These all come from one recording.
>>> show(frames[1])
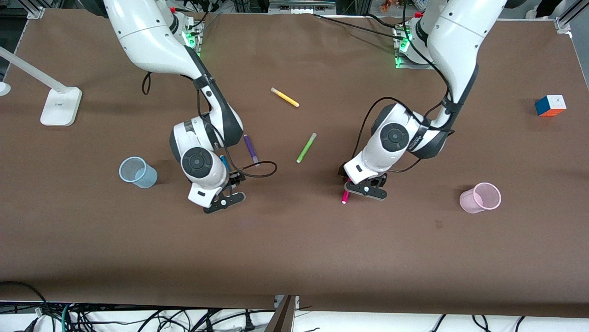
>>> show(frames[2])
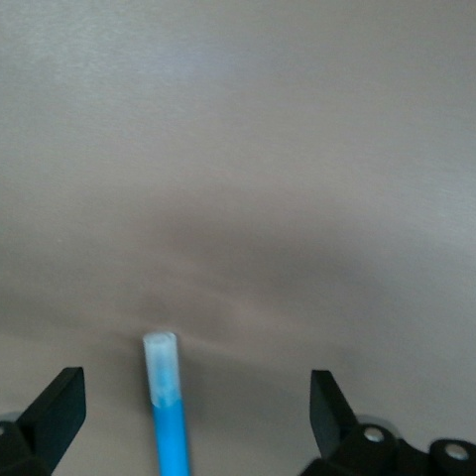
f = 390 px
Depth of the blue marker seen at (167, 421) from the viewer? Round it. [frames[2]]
The camera is separated from the blue marker seen at (167, 421) by 8 inches.
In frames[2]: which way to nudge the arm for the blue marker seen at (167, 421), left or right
To grasp the blue marker seen at (167, 421), the jaws have to slide left.
